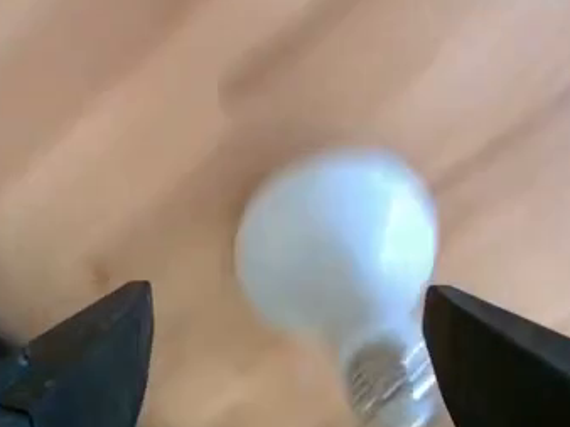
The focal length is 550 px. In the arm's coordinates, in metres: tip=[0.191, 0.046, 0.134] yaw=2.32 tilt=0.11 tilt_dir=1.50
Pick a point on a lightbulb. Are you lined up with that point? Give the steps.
Lightbulb: at (334, 247)
Where the gripper would land: (222, 121)
Error right in the picture ~ 0.050 m
Error up in the picture ~ -0.055 m
Picture right, in the arm's axes = (cos(yaw), sin(yaw)) = (cos(2.32), sin(2.32)) = (-0.681, 0.732)
Picture up, in the arm's axes = (-sin(yaw), cos(yaw)) = (-0.732, -0.681)
Move = error right * picture right + error up * picture up = 0.050 * (-0.681, 0.732) + (-0.055) * (-0.732, -0.681) = (0.006, 0.074) m
New position = tip + move = (0.191, 0.046) + (0.006, 0.074) = (0.197, 0.120) m
Length of the move = sqrt(0.006**2 + 0.074**2) = 0.074 m
Lined up (within 0.02 m)? 0.074 >= 0.02, so no
